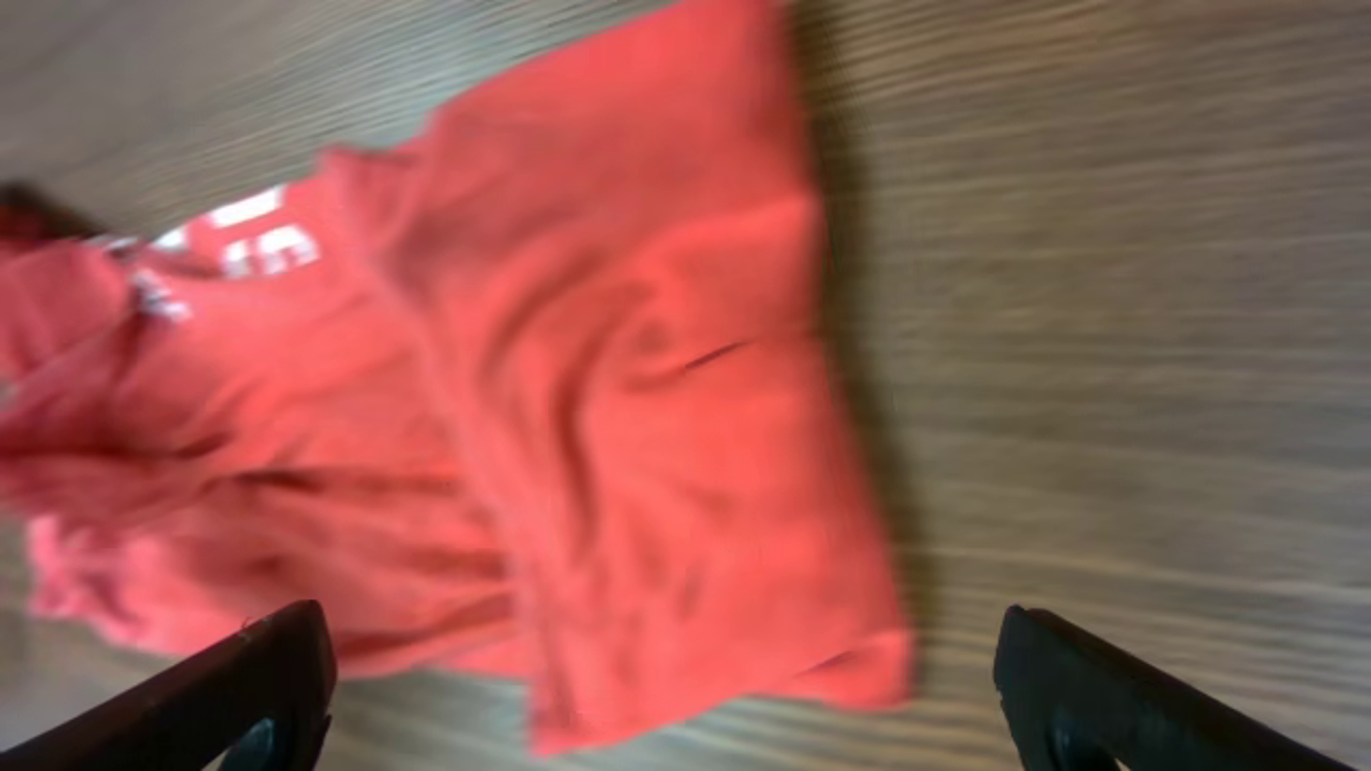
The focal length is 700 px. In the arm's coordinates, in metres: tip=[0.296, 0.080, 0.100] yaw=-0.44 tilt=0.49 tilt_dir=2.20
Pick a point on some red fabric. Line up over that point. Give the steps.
Red fabric: at (440, 405)
Going straight down, the gripper lands at: (843, 444)
Error right in the picture ≈ -0.136 m
Error up in the picture ≈ -0.001 m
Picture right, in the arm's axes = (cos(yaw), sin(yaw)) = (cos(-0.44), sin(-0.44)) = (0.905, -0.426)
Picture up, in the arm's axes = (-sin(yaw), cos(yaw)) = (0.426, 0.905)
Move = error right × picture right + error up × picture up = -0.136 × (0.905, -0.426) + (-0.001) × (0.426, 0.905) = (-0.124, 0.057) m
New position = tip + move = (0.296, 0.080) + (-0.124, 0.057) = (0.172, 0.137) m
Distance to move = √((-0.124)² + 0.057²) = 0.136 m
Lined up before the move (within 0.02 m)? 0.136 ≥ 0.02, so no
